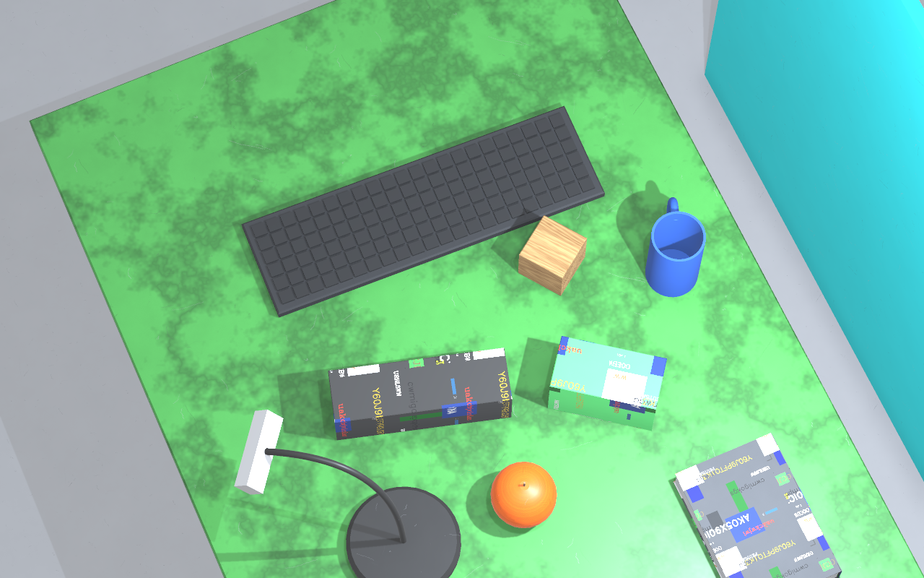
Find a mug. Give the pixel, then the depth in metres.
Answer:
[675,252], 3.243 metres

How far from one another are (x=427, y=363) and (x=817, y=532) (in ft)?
1.643

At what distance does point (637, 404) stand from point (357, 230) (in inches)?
16.68

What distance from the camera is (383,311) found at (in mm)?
3218

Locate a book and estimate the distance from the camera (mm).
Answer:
(755, 515), 3088 mm

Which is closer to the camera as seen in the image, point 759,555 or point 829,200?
point 759,555

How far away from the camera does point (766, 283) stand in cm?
323.2

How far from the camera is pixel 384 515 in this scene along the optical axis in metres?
3.101

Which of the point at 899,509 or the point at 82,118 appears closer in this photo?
the point at 82,118

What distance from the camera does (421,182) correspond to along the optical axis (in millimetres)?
3265

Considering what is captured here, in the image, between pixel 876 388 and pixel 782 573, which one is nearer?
pixel 782 573

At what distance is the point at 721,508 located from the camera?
3.091 metres

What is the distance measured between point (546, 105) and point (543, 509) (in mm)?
554

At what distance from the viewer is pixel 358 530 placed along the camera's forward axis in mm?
3094

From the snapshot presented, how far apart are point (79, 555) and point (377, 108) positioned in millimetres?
933

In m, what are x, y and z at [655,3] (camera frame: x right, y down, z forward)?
(0.310, -0.455, 4.194)

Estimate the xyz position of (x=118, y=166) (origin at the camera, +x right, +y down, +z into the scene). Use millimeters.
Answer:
(-431, -154, 3292)

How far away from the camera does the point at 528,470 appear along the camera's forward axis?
3070mm

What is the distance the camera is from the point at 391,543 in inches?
121.57
